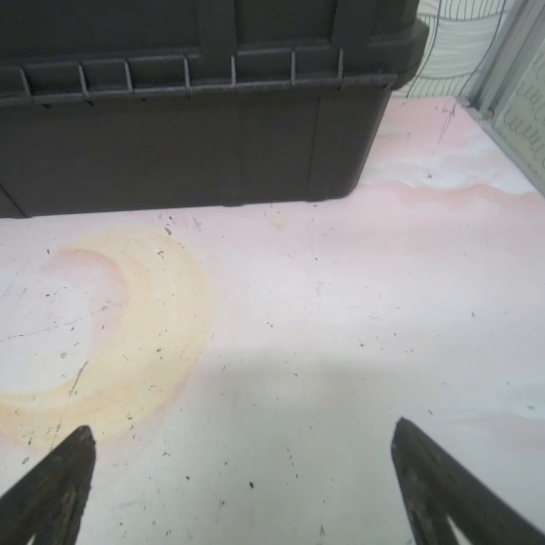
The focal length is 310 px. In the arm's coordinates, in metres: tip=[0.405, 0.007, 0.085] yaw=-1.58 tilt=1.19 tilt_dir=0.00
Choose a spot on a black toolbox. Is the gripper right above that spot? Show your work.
Black toolbox: pixel (2, 108)
Going straight down, the gripper lands at: (245, 481)
Offset right in the picture ~ -0.141 m
Offset up in the picture ~ 0.161 m
Picture right, in the arm's axes = (cos(yaw), sin(yaw)) = (cos(-1.58), sin(-1.58)) = (-0.009, -1.000)
Picture up, in the arm's axes = (-sin(yaw), cos(yaw)) = (1.000, -0.009)
Move = offset right * picture right + offset up * picture up = -0.141 * (-0.009, -1.000) + 0.161 * (1.000, -0.009) = (0.162, 0.140) m
New position = tip + move = (0.405, 0.007) + (0.162, 0.140) = (0.567, 0.147) m
Distance to move = sqrt(0.162**2 + 0.140**2) = 0.214 m
Lined up (within 0.02 m)? 0.214 >= 0.02, so no
